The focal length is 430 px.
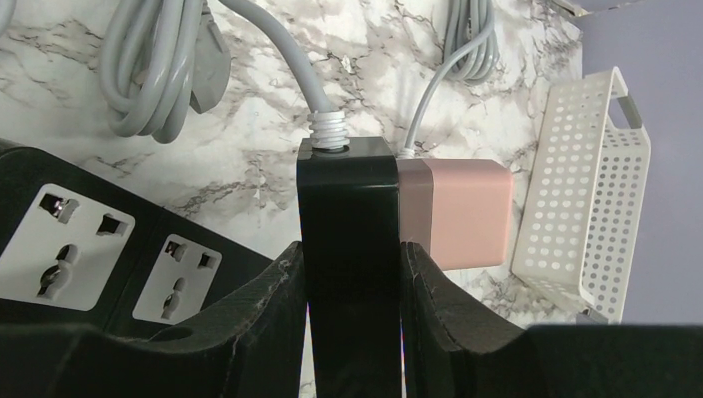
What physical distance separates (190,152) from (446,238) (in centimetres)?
15.1

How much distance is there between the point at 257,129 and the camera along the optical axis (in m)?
0.268

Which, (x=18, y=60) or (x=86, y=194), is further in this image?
(x=18, y=60)

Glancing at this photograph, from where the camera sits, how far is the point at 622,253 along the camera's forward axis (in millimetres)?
606

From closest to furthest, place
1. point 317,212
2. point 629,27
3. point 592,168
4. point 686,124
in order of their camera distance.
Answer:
point 317,212, point 592,168, point 686,124, point 629,27

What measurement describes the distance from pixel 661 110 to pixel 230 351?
759mm

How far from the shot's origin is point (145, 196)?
22.4cm

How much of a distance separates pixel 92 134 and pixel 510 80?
435mm

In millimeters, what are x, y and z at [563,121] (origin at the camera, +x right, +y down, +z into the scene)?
(272, -99, 535)

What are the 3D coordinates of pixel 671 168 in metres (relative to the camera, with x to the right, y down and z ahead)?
(0.483, -0.046, 0.617)

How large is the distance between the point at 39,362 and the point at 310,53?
28.2cm

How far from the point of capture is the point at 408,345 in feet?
0.410

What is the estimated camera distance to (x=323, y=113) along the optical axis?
0.454 feet

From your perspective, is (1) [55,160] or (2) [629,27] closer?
(1) [55,160]

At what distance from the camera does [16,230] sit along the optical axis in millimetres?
125

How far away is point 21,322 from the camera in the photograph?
0.133 metres

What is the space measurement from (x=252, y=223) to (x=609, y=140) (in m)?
0.607

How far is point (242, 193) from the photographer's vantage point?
10.33 inches

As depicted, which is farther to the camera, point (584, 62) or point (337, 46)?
point (584, 62)

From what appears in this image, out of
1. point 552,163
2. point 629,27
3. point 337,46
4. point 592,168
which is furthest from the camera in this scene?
point 629,27

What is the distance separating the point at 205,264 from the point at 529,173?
1.482ft

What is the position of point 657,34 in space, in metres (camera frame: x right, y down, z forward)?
(0.466, -0.250, 0.622)

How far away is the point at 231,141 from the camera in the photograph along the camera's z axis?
0.256 meters
